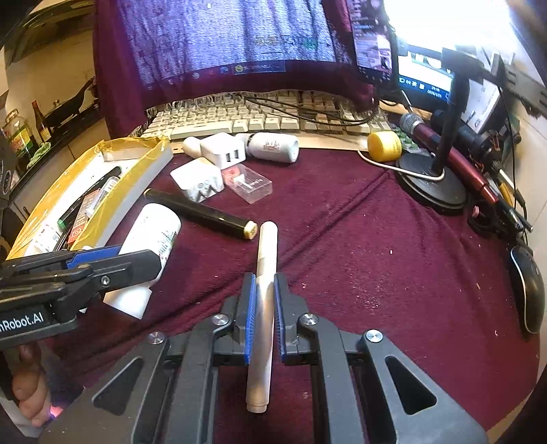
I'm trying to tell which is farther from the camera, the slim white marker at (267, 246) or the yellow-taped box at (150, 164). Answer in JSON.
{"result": "yellow-taped box"}
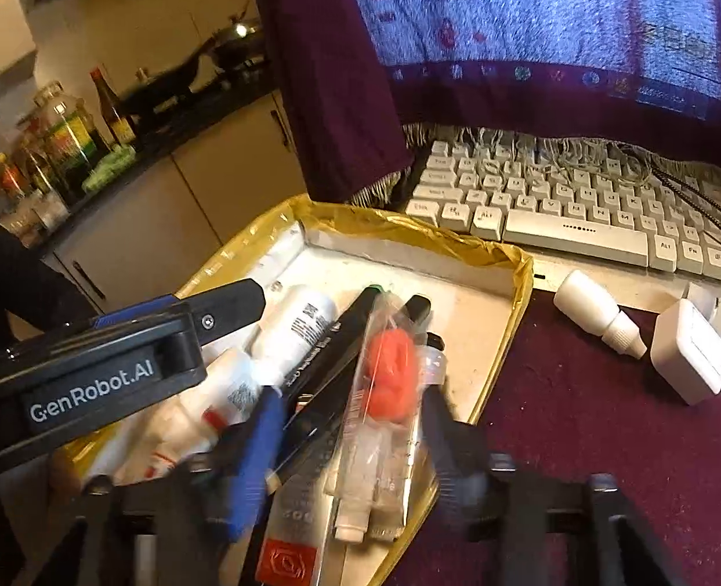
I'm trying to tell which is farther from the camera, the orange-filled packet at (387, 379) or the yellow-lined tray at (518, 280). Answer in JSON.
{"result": "yellow-lined tray"}
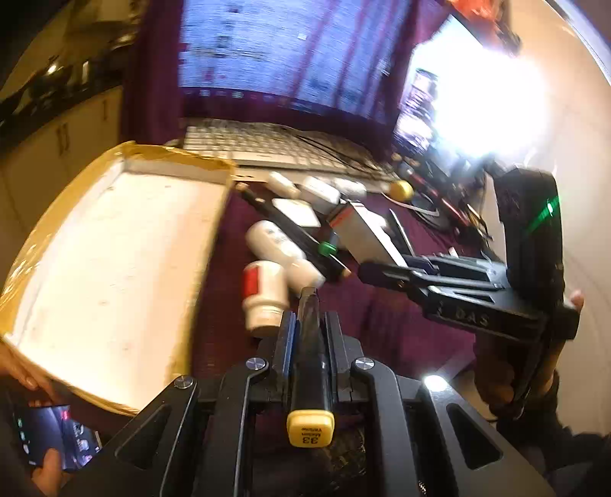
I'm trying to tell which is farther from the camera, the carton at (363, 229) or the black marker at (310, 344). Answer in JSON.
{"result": "carton"}
